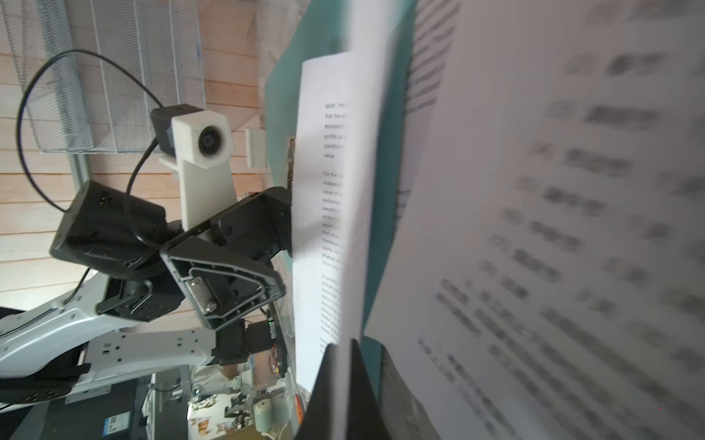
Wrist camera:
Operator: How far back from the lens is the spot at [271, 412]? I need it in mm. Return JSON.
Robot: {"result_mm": 750}
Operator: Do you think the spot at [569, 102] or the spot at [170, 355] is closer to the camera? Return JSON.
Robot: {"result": "spot at [569, 102]"}
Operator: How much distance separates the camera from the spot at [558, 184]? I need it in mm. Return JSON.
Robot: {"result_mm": 66}
